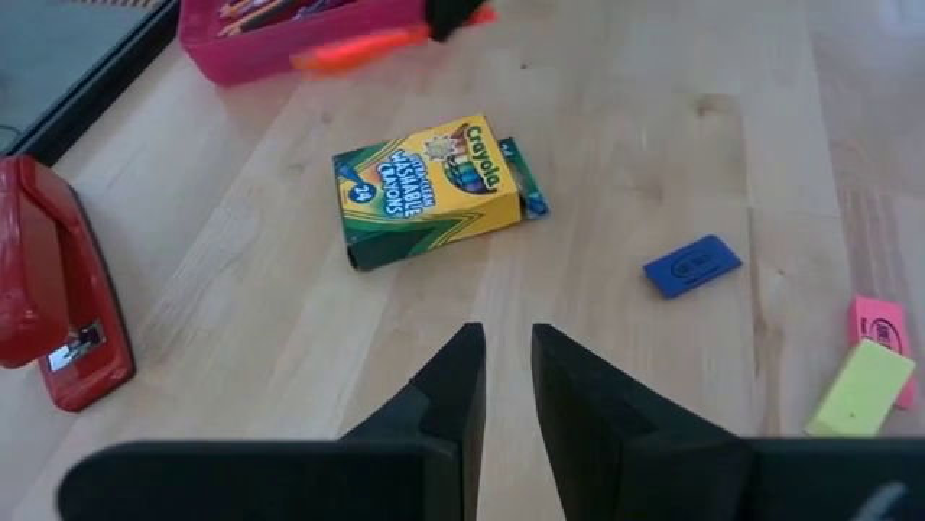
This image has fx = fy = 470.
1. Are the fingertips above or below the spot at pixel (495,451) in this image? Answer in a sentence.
The fingertips appear above the spot at pixel (495,451) in the image.
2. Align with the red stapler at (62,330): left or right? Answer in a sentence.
For the red stapler, it's left.
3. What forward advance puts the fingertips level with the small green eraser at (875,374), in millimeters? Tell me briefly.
Still 72mm.
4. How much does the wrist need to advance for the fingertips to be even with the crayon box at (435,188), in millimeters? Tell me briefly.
About 163mm.
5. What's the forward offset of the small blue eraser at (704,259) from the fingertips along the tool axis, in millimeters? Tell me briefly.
About 132mm, forward only.
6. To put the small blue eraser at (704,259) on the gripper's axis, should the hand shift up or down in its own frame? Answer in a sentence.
It's down in the gripper's frame.
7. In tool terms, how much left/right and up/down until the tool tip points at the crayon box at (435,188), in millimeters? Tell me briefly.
28mm left and 6mm up in the gripper's frame.
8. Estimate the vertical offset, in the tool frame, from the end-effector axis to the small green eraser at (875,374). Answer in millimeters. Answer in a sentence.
Shift 55mm down.
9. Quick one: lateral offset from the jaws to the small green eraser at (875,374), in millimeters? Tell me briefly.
Something like 162mm right.
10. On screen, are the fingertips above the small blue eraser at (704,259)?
No.
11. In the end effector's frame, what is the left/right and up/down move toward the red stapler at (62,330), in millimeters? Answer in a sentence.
Move 205mm left and 51mm down.
